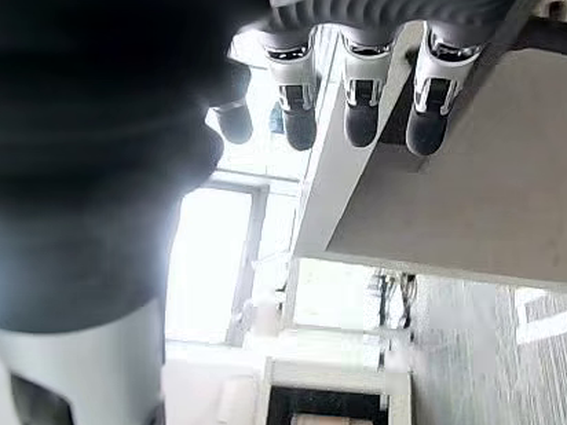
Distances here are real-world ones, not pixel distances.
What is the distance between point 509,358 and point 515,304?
161 millimetres

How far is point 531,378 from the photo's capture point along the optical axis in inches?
46.00

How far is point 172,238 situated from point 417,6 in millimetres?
62

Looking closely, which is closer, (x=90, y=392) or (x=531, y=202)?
(x=90, y=392)

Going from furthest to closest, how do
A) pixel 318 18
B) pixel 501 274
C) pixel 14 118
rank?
pixel 501 274 → pixel 318 18 → pixel 14 118

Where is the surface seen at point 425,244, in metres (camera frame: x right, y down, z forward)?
(0.246, 0.055, 0.731)

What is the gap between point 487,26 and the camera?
0.301ft

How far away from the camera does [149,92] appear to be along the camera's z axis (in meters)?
0.053

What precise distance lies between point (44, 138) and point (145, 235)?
1.8cm

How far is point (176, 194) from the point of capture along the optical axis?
64 mm

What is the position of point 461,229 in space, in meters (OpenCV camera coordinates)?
(0.319, 0.030, 0.752)

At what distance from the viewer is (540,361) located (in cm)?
114.5

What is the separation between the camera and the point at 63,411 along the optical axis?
6.8cm

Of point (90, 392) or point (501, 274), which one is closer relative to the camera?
point (90, 392)

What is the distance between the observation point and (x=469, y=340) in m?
1.526

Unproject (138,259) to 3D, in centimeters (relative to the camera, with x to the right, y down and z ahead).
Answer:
(-2.0, 0.7, 6.4)

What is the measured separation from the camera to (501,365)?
131.7 centimetres

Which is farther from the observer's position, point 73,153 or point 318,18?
point 318,18

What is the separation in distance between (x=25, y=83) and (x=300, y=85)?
13.7 cm

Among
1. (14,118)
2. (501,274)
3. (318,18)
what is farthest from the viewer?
(501,274)

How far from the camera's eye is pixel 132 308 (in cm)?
6.5

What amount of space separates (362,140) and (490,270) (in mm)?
639
